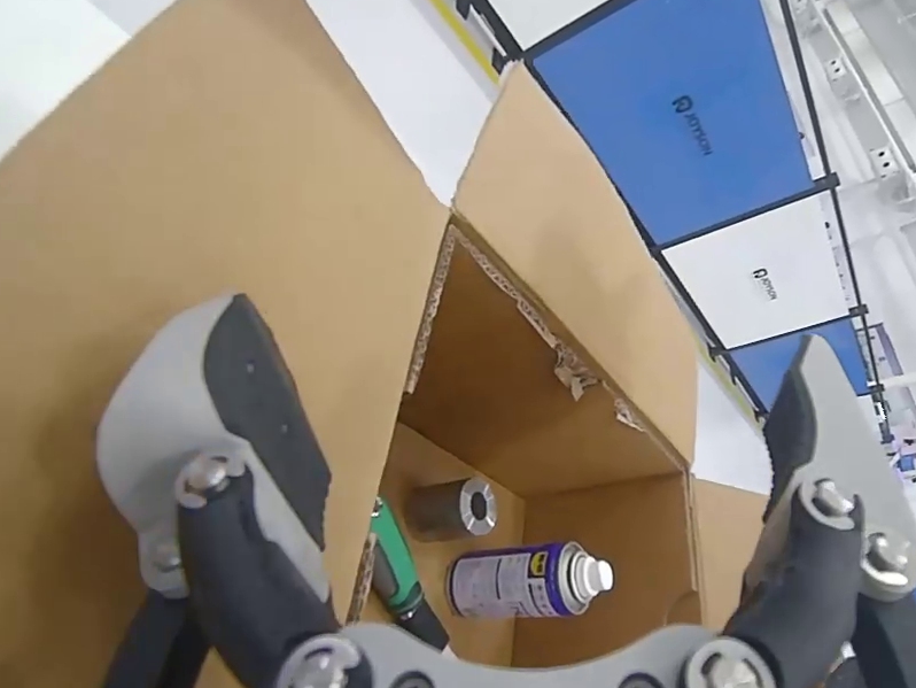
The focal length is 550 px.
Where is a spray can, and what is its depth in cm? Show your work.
Position in the image: (530, 580)
Edges: (529, 545), (530, 615)
Apparent span = sqrt((530 - 529)^2 + (615 - 545)^2) = 70 px
True span ≈ 4.3 cm
Depth = focal length * true span / apparent span = 550 * 4.3 / 70 = 33.8 cm
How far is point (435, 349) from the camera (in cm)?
32.1
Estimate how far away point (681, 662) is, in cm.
6.2
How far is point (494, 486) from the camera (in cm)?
46.3
